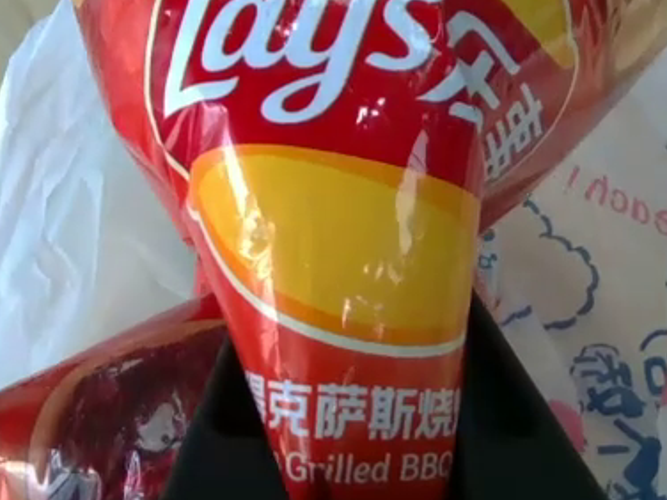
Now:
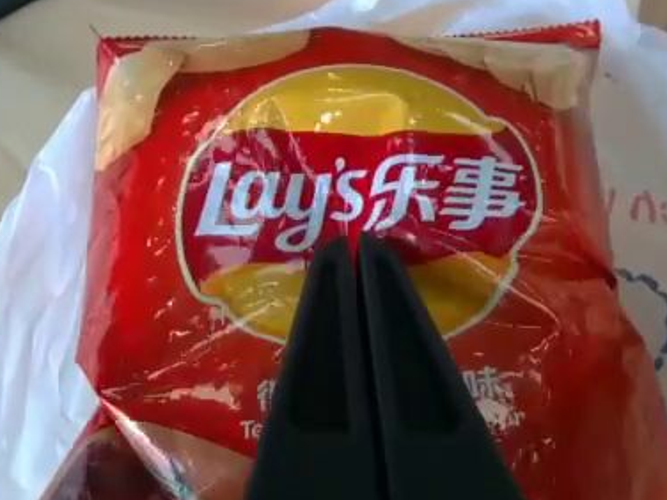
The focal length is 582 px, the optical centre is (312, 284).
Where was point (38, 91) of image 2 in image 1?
out of view
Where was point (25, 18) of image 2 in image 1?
out of view
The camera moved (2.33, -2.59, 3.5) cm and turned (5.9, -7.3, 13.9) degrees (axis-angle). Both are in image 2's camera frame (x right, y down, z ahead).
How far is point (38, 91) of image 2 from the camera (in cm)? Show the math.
In image 1: out of view, so can't triangulate
Depth ≈ 53.1 cm
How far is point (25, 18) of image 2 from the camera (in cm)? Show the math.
In image 1: out of view, so can't triangulate
Depth ≈ 66.5 cm
